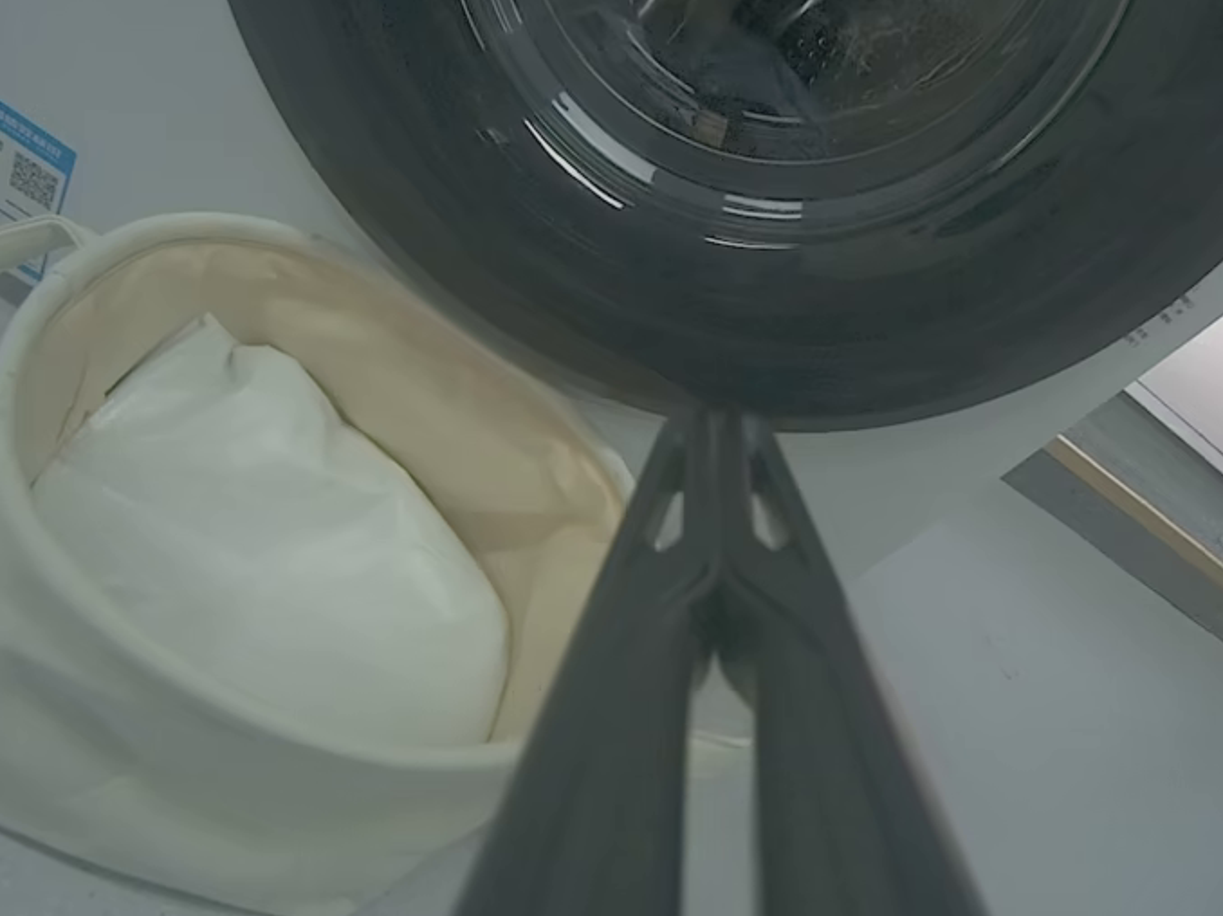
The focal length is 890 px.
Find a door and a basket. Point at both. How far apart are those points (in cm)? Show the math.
Door: at (345, 69), depth ≈ 40.4 cm
Basket: at (58, 758), depth ≈ 34.1 cm
Offset across the image ≈ 30.4 cm
Depth offset = 40.4 − 34.1 = 6.3 cm
Straight-line distance = √(offset across the image² + depth offset²) = √(30.4² + 6.3²) = 31.0 cm
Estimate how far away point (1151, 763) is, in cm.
106.6
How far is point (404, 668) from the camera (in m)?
0.47
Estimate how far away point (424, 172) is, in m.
0.43
